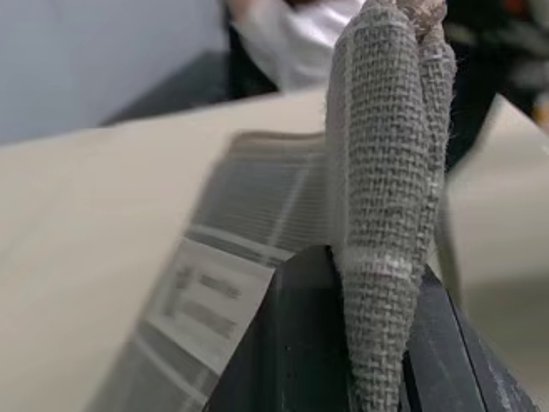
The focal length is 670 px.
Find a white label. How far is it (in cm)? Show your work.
Pixel: (209, 296)
Endpoints: (183, 347), (230, 254)
Span in the image = √((230 − 183)² + (347 − 254)²) = 104 px
Actual span ≈ 2.9 cm
Distance = focal length × actual span / span in the image = 670 × 2.9 / 104 = 18.7 cm
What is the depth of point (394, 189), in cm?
7.4
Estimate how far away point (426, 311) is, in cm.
7.4
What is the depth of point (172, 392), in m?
0.176
